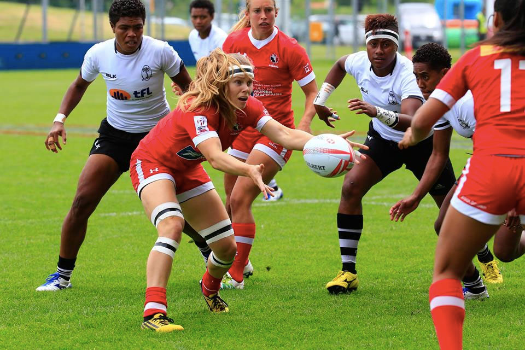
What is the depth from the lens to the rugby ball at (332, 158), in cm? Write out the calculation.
Edges: (303, 155), (355, 155)
Actual span across the line of sight ≈ 34.4 cm
Apparent span = 355 - 303 = 52 px
Focal length ≈ 1540 px
Distance = focal length × actual span / apparent span = 1540 × 34.4 / 52 = 1018.8 cm
